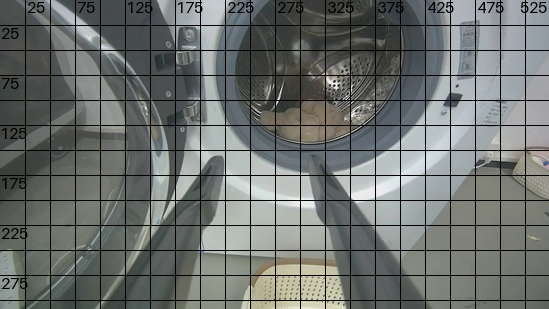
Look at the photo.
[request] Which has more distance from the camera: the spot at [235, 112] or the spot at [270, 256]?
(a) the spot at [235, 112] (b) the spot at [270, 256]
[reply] (b)
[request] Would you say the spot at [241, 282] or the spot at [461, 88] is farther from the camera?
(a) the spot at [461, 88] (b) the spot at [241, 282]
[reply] (b)
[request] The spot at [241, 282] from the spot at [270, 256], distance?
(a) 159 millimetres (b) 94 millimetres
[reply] (b)
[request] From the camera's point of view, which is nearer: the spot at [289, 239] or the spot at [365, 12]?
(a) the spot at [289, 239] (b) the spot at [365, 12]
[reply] (a)
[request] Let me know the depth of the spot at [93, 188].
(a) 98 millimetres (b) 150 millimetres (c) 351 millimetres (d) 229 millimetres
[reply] (d)
